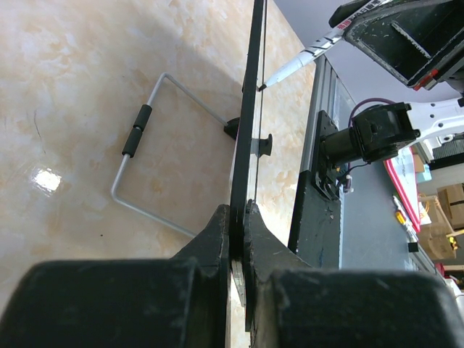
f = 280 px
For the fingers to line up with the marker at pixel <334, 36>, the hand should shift 6.6 cm to the right.
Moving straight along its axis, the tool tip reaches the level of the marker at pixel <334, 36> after 11.7 cm.
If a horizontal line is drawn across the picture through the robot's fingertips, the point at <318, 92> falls above it.
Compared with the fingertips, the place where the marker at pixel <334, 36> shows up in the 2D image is higher.
